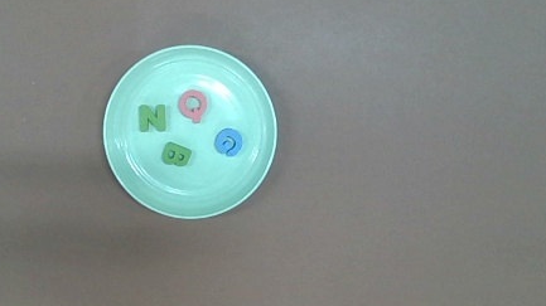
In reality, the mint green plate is 19.8 cm wide.
